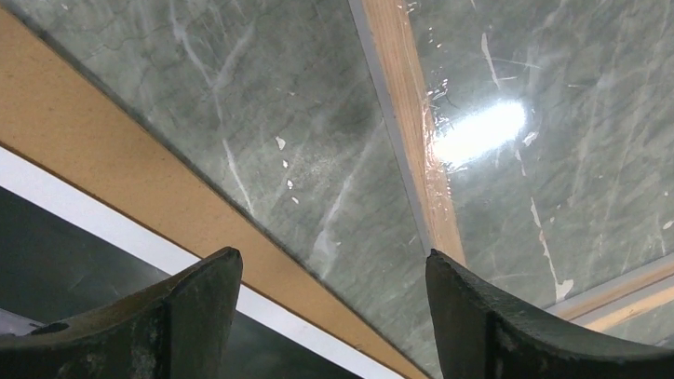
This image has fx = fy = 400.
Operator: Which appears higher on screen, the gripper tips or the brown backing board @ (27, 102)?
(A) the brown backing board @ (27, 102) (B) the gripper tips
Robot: A
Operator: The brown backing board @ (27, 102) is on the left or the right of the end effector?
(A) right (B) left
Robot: B
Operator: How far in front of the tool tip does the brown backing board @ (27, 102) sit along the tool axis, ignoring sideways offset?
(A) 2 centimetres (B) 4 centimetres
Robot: B
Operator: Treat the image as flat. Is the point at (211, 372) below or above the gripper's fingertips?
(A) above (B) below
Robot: B
